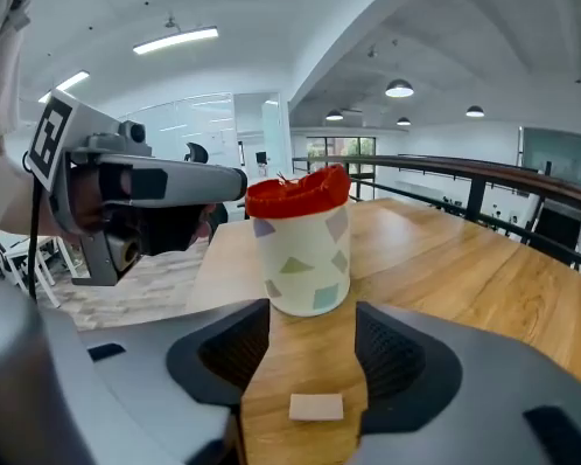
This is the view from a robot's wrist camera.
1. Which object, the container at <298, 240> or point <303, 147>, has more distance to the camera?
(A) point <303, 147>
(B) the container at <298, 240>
A
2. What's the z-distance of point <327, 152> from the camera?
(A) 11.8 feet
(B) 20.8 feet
B
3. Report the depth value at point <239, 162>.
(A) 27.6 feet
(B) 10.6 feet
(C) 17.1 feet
B
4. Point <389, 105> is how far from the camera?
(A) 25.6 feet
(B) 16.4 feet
B
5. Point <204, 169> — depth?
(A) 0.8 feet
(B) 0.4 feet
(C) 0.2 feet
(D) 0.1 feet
B
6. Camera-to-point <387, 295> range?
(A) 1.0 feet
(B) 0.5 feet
A
